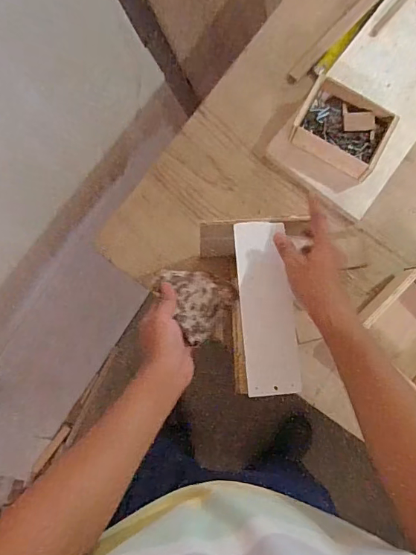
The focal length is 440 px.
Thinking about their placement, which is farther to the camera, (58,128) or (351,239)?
(58,128)

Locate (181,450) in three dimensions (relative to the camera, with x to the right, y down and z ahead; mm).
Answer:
(-38, 262, 652)

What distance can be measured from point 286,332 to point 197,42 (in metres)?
1.068

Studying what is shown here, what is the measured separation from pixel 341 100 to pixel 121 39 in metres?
0.633

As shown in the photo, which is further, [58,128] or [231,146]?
[58,128]

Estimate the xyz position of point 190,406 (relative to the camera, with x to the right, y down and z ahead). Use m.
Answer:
(-0.025, 0.201, 0.675)

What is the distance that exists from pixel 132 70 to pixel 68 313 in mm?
657

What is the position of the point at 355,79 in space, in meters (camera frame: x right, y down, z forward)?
(0.257, -0.338, 0.776)

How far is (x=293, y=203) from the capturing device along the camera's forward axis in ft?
2.421

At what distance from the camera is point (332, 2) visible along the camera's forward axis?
31.82 inches

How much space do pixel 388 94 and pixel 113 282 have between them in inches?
35.00

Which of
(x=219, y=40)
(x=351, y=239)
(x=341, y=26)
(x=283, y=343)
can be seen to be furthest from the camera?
(x=219, y=40)

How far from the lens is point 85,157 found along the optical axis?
3.834 ft

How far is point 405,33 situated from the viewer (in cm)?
78.4

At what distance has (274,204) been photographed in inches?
29.14

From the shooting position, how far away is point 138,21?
3.867 feet

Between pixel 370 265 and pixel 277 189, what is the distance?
0.200m

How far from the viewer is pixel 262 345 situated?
0.539m

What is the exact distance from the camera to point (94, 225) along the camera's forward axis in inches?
49.05

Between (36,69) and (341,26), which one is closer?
(341,26)

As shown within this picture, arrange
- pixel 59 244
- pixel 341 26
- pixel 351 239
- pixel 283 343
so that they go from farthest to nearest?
pixel 59 244 → pixel 341 26 → pixel 351 239 → pixel 283 343

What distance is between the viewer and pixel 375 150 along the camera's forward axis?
71.4 centimetres

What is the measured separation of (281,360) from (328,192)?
334 millimetres
